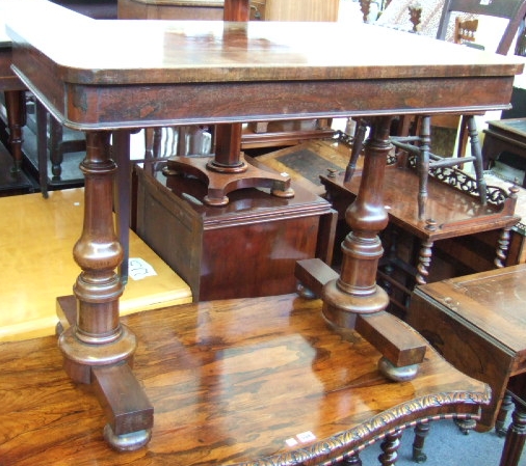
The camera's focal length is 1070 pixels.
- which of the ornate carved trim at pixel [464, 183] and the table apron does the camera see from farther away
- the ornate carved trim
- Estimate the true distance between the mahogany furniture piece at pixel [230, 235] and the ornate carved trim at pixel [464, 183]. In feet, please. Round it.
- 4 feet
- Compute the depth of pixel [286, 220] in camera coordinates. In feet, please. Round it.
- 10 feet
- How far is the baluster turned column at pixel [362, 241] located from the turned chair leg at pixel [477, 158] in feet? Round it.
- 4 feet
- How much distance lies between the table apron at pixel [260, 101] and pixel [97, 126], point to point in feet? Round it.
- 1 foot
